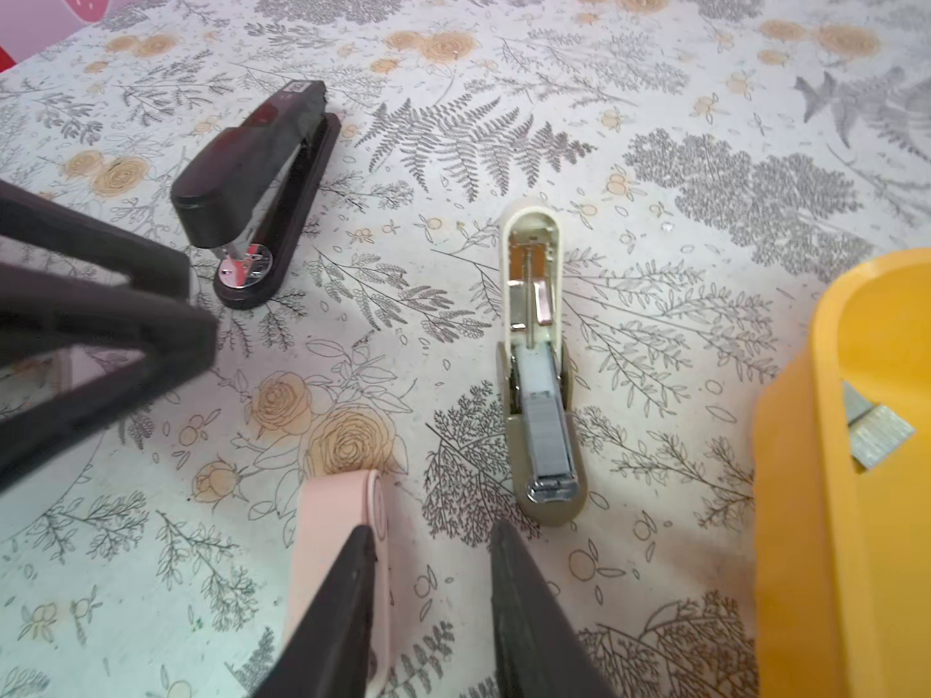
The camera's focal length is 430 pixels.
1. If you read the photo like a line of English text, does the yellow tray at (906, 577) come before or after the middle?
after
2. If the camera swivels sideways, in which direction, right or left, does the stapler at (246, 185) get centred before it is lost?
left
